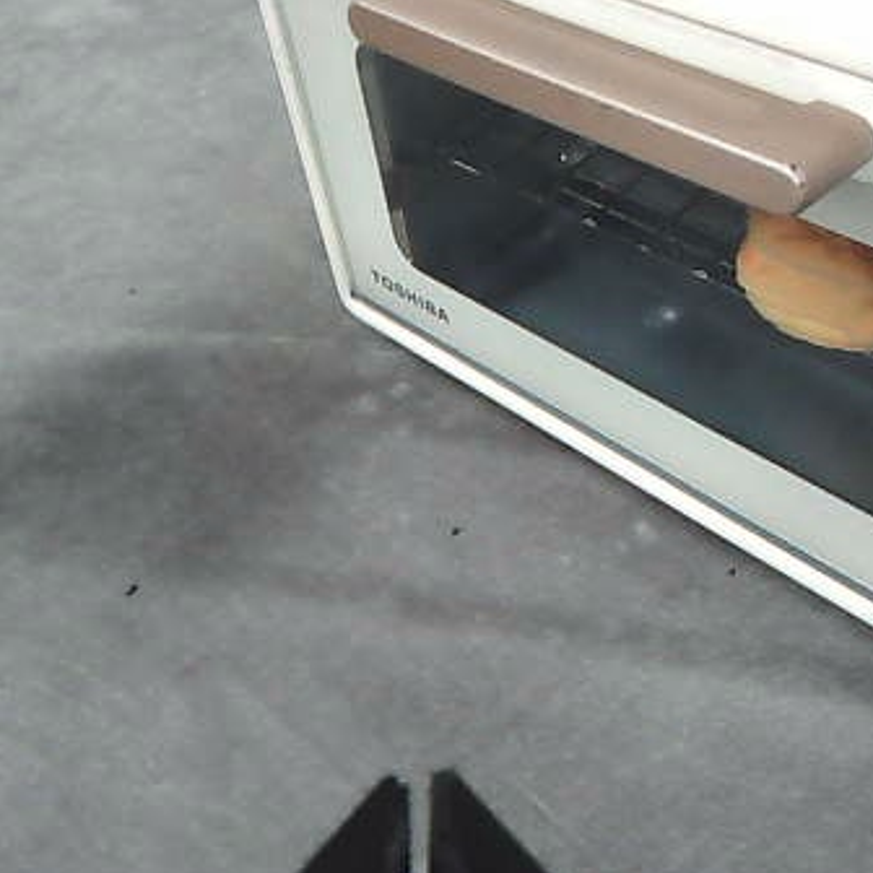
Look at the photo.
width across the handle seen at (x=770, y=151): 1 inch
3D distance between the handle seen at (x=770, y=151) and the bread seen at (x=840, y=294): 3 inches
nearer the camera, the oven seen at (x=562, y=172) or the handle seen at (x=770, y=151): The handle
